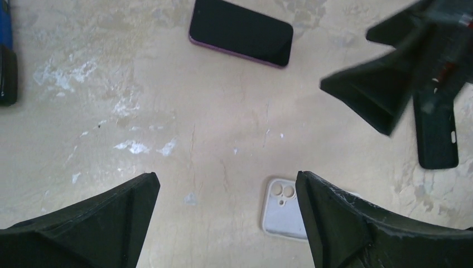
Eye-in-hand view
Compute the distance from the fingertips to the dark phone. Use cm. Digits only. 25.1
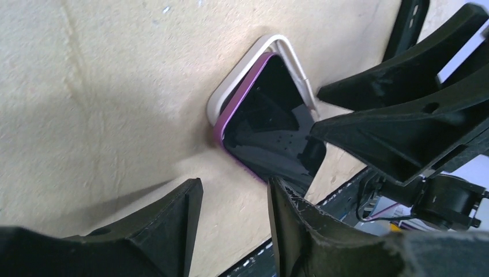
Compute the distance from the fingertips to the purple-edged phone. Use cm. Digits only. 4.7
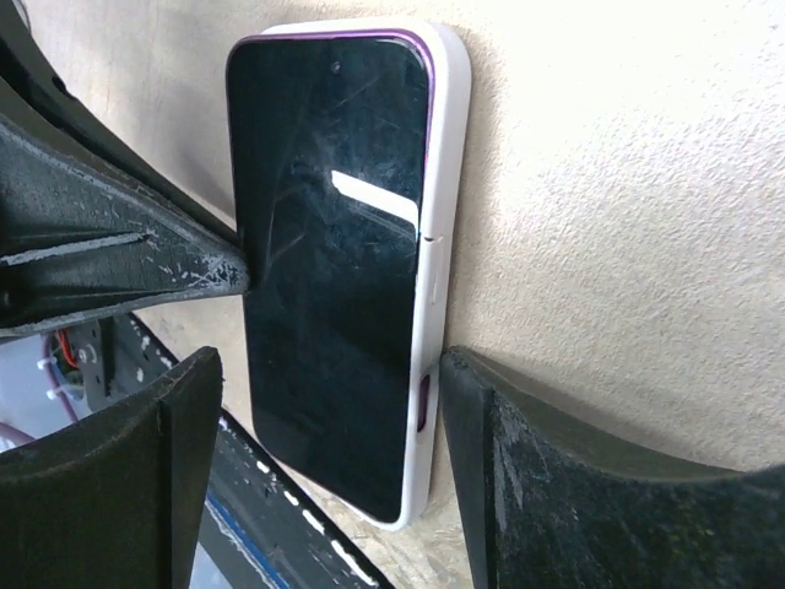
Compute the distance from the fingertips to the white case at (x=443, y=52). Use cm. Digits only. 8.2
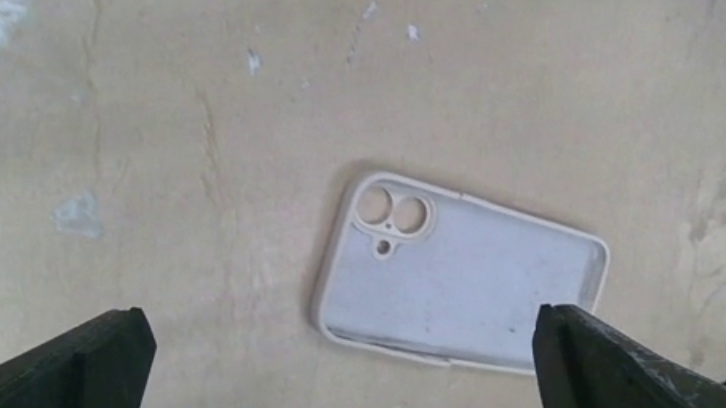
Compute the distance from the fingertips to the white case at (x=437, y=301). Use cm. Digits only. 17.5
